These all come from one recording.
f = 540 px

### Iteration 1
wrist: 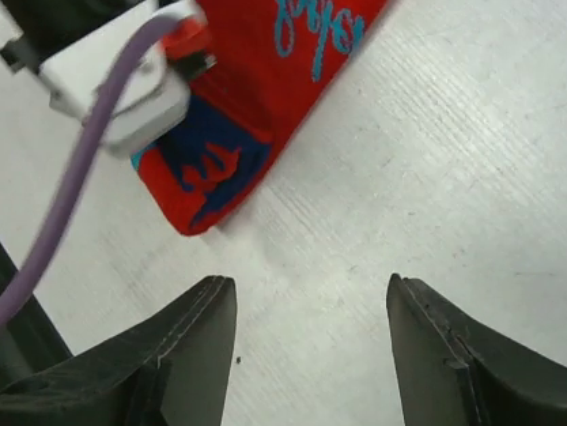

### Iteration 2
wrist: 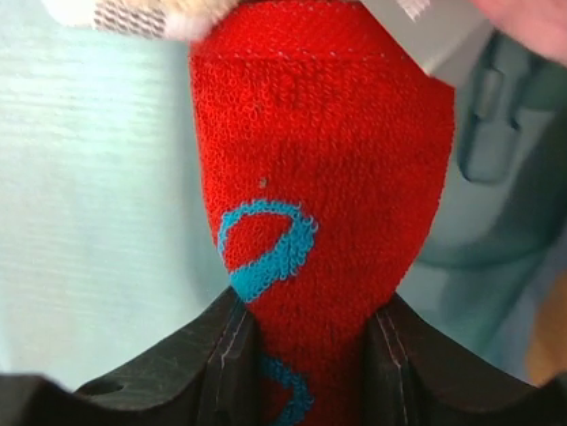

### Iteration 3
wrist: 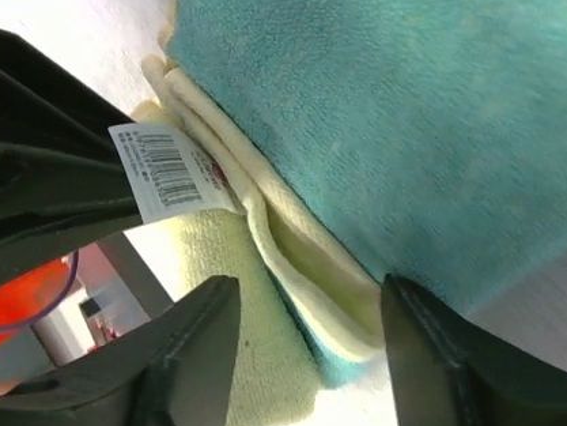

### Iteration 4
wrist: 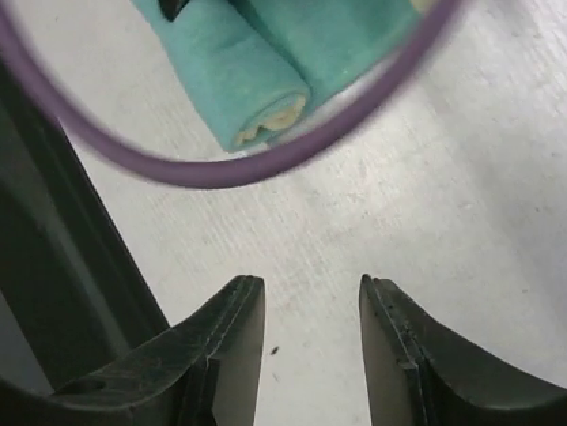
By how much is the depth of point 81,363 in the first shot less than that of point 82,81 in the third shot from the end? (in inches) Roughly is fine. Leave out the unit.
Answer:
3
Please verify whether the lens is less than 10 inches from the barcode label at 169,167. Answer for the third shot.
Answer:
Yes.
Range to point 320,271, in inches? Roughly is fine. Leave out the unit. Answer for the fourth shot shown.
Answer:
13
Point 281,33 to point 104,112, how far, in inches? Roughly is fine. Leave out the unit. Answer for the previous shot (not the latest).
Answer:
3
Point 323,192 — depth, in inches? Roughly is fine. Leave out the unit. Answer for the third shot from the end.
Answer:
4
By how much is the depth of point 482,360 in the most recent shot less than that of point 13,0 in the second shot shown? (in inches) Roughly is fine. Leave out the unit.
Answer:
3
